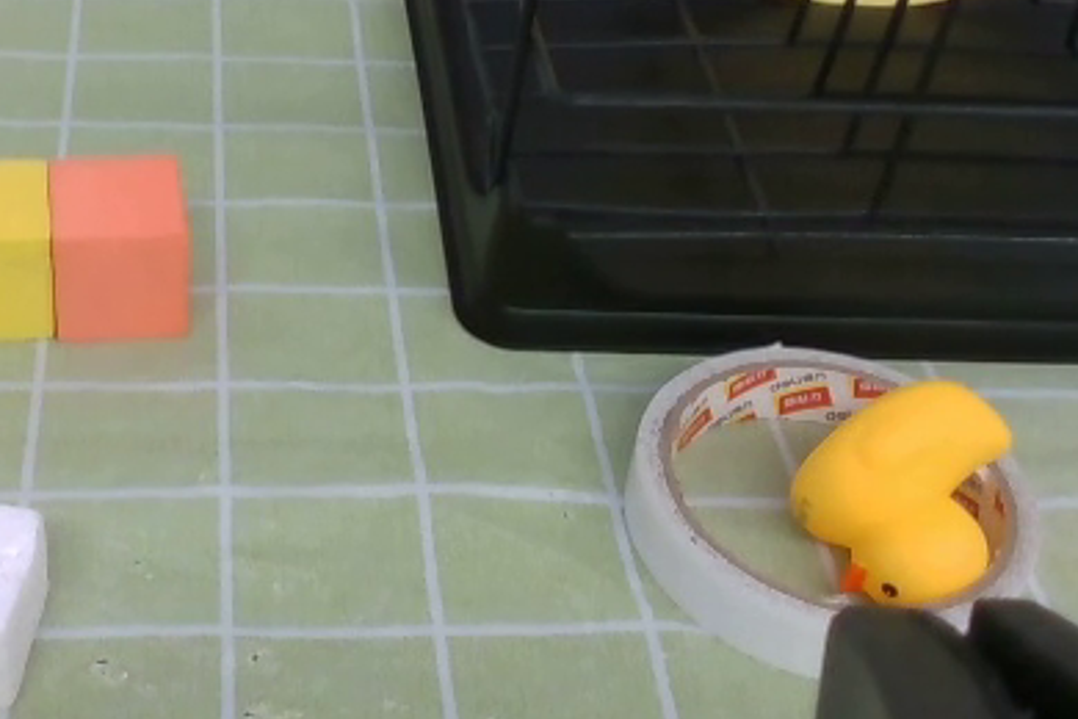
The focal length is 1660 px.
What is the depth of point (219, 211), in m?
0.527
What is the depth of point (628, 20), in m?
0.593
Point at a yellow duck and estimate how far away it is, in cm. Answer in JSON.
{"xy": [902, 488], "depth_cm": 39.9}
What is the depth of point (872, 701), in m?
0.100
